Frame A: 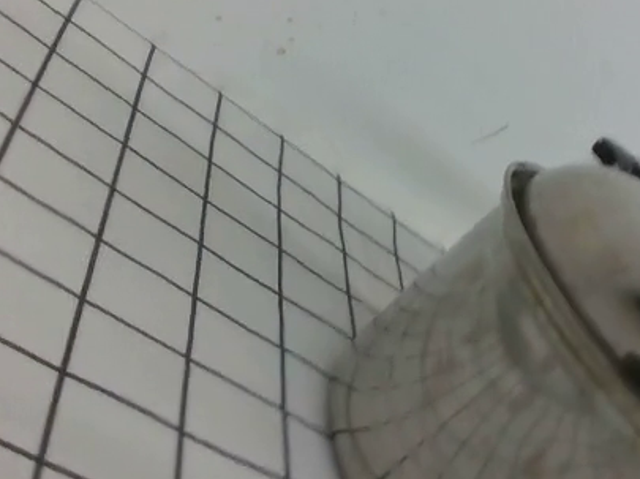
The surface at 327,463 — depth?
Relative to the camera, the surface at 327,463 sits at a depth of 412 millimetres.
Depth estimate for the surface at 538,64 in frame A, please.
The surface at 538,64 in frame A sits 624 millimetres from the camera.
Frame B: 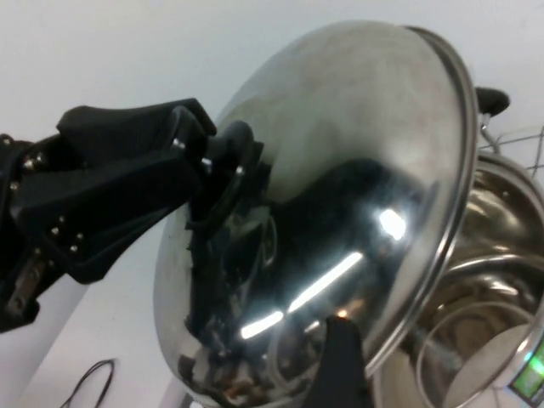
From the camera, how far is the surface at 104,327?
The z-distance from the camera to the surface at 104,327 is 986 millimetres.
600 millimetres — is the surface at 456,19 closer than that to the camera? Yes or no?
Yes
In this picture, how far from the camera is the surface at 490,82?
In this image, the depth of the surface at 490,82 is roughly 517 millimetres.
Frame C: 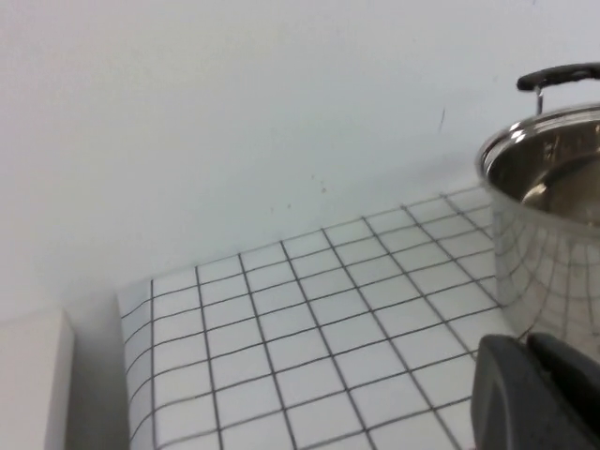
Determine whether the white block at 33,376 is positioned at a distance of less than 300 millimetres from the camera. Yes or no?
No
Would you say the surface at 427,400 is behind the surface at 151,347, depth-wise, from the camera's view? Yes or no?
No
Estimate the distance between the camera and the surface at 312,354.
The surface at 312,354 sits 468 millimetres from the camera.
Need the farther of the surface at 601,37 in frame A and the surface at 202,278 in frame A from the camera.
From the camera's viewpoint, the farther of the surface at 601,37 in frame A and the surface at 202,278 in frame A is the surface at 601,37 in frame A.
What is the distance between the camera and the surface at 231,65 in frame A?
Along the camera's viewing axis, the surface at 231,65 in frame A is 617 millimetres out.
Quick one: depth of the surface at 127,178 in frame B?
The camera sees the surface at 127,178 in frame B at a depth of 177 millimetres.
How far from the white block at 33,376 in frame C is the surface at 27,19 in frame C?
The distance from the surface at 27,19 in frame C to the white block at 33,376 in frame C is 320 millimetres.
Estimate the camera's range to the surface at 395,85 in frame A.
The surface at 395,85 in frame A lies at roughly 634 millimetres from the camera.
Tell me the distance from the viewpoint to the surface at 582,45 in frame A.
In camera coordinates, the surface at 582,45 in frame A has a depth of 616 millimetres.
